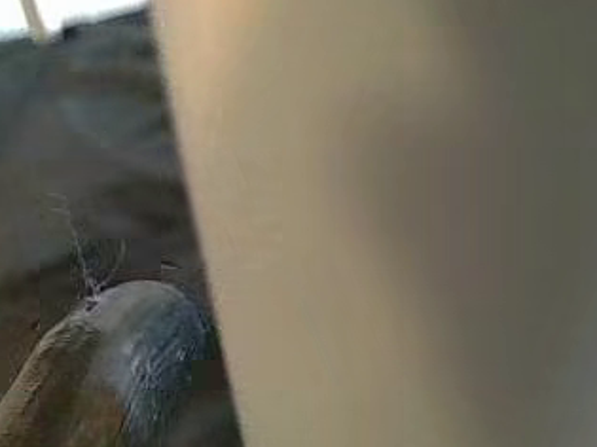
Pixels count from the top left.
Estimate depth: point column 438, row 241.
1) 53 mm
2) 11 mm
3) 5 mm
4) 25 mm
1
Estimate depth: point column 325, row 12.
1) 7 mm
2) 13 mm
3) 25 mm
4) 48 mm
4
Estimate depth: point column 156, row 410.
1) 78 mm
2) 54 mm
1
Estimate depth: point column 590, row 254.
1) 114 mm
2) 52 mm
2
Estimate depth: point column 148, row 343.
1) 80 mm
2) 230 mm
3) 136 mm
1
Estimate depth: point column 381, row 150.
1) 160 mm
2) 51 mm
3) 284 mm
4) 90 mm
2
